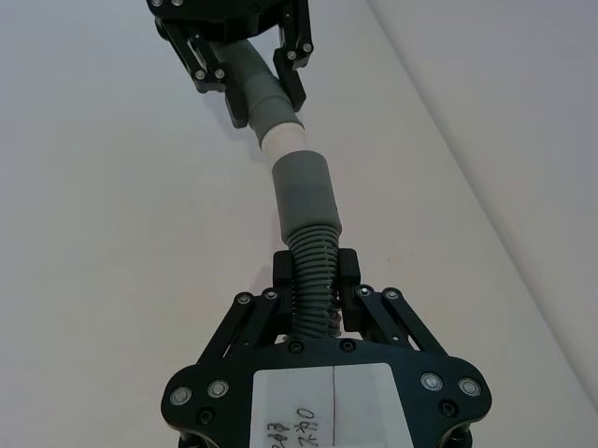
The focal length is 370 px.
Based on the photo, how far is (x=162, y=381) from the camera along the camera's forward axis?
8.85 inches

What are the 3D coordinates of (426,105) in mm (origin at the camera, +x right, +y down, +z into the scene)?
(140, -131, 406)

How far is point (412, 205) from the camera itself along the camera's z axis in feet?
1.085

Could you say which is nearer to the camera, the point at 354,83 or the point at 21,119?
the point at 21,119

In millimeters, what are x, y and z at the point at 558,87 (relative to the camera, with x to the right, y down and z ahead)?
(232, -124, 328)

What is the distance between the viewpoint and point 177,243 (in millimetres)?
265

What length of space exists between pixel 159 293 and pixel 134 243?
42 millimetres

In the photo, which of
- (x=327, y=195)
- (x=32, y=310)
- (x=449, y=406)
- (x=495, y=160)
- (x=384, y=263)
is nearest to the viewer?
(x=449, y=406)

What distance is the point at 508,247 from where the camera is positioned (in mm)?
343

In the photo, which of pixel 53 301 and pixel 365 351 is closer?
pixel 365 351

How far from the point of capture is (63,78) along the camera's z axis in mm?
304

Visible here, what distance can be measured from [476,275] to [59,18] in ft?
1.434

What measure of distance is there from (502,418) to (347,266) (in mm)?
202

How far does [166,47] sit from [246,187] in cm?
16.7

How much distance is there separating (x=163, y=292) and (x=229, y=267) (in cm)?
4.8

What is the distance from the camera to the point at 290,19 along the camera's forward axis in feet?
0.609

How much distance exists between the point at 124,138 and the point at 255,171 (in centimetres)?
10.7

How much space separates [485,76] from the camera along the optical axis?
1.240ft

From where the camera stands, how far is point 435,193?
344mm

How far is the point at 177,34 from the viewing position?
181mm

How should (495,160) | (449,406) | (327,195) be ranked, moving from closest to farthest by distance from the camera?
(449,406) < (327,195) < (495,160)

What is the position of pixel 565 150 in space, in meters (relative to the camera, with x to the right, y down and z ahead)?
(0.242, -0.067, 0.332)

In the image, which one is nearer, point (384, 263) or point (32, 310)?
point (32, 310)
